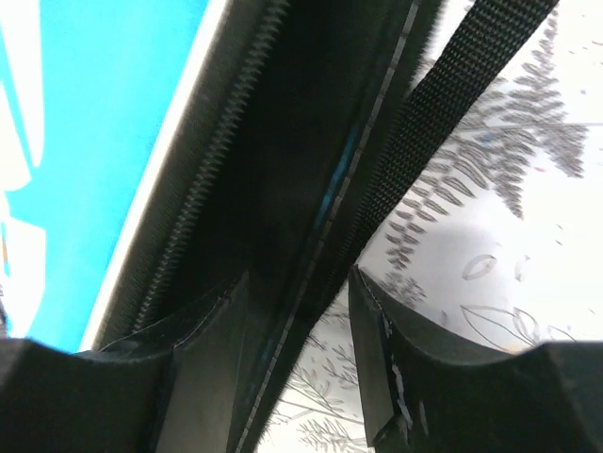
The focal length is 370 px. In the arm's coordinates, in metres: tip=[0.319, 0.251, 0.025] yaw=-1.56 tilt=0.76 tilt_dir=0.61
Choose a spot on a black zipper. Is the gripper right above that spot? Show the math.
Black zipper: at (262, 42)
Where the gripper would land: (308, 271)
Offset right in the image ~ 0.001 m
Offset up in the image ~ 0.082 m
Image right, in the arm's axes = (cos(yaw), sin(yaw)) = (cos(-1.56), sin(-1.56)) = (0.011, -1.000)
Image up, in the arm's axes = (-sin(yaw), cos(yaw)) = (1.000, 0.011)
Move = offset right * image right + offset up * image up = 0.001 * (0.011, -1.000) + 0.082 * (1.000, 0.011) = (0.082, 0.000) m
New position = tip + move = (0.319, 0.251) + (0.082, 0.000) = (0.401, 0.251) m
Distance to move = sqrt(0.082**2 + 0.000**2) = 0.082 m
Lined up (within 0.02 m)? 0.082 >= 0.02, so no
